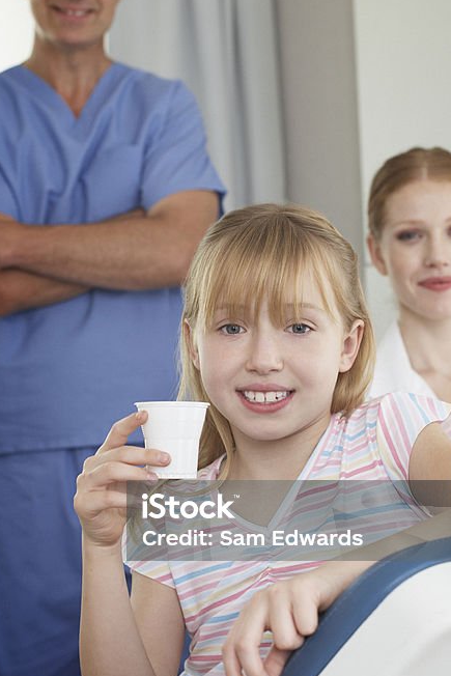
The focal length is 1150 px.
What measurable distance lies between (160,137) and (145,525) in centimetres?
136

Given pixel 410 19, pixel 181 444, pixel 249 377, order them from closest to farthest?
1. pixel 181 444
2. pixel 249 377
3. pixel 410 19

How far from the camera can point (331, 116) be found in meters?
3.12

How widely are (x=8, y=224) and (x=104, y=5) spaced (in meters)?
0.57

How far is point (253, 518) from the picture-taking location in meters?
1.20

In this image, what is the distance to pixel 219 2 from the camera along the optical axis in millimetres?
3130

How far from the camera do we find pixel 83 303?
2233 millimetres

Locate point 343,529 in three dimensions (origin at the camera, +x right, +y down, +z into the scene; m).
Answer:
(0.12, 0.19, 1.14)

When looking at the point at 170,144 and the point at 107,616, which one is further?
the point at 170,144

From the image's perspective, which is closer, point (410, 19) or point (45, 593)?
point (45, 593)

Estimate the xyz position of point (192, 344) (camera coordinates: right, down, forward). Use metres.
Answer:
(-0.04, 0.01, 1.25)

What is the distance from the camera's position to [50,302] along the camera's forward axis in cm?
219

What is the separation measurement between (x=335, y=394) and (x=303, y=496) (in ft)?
0.45

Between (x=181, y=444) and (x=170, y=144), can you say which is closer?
(x=181, y=444)

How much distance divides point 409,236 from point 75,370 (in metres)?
0.71

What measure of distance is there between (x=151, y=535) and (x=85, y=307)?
3.76 ft

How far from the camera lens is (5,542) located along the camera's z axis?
2.25 metres

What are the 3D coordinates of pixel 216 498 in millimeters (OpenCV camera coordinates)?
(-10, 171, 1228)

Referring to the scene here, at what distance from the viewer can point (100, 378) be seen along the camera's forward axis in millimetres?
2200

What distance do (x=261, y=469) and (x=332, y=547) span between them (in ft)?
0.49

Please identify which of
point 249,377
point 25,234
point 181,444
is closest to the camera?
point 181,444

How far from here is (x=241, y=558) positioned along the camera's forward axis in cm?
118

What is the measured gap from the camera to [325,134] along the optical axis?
3138mm
